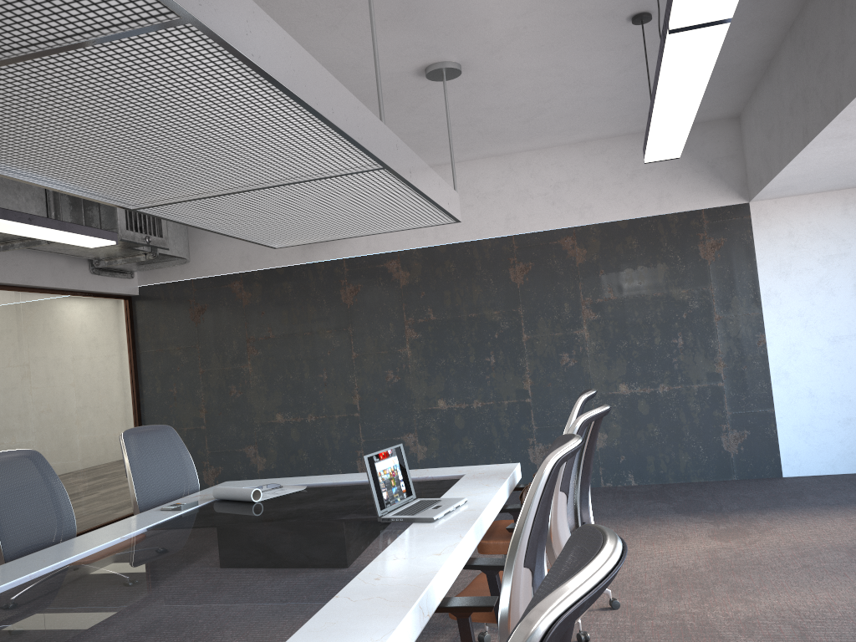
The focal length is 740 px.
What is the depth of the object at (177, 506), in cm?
394.0
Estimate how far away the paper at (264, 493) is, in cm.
413.0
